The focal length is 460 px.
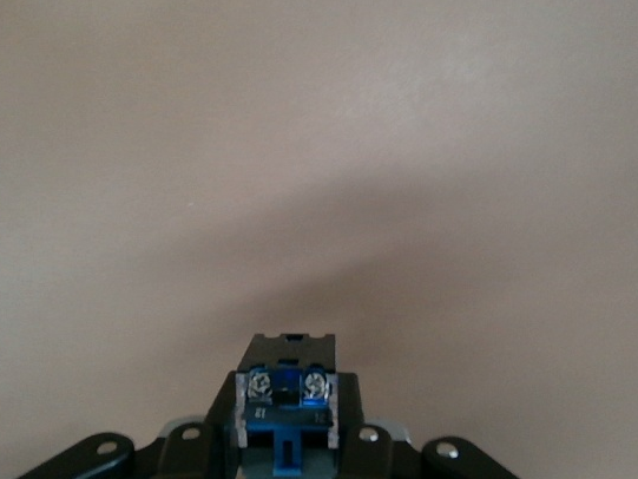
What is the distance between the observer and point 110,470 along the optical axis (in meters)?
0.10

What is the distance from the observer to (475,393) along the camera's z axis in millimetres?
368

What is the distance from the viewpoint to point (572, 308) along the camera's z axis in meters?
0.35

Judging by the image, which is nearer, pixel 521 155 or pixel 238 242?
pixel 521 155

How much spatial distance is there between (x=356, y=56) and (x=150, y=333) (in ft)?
0.92

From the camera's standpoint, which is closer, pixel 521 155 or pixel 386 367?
pixel 521 155

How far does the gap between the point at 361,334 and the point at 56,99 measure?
309 millimetres

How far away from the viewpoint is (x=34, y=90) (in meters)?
0.36

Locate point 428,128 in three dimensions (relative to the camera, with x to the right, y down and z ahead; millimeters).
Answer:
(81, -82, 334)

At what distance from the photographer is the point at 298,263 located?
366 millimetres

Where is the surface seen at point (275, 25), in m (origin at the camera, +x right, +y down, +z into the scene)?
(-0.032, -0.158, 0.334)

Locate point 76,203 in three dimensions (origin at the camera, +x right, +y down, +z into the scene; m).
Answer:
(-0.201, -0.030, 0.378)

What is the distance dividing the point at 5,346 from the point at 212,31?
1.087 feet

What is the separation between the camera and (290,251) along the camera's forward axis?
36.5cm

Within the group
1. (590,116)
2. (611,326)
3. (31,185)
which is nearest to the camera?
(590,116)

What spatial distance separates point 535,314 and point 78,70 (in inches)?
15.96

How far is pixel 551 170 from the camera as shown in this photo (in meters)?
0.33

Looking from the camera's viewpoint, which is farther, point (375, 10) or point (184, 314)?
point (184, 314)

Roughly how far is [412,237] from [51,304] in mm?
314

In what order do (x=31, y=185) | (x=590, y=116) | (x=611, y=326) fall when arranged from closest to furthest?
1. (x=590, y=116)
2. (x=611, y=326)
3. (x=31, y=185)

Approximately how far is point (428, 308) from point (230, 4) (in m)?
0.28

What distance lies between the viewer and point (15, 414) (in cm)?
42.4

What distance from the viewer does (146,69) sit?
0.35 metres
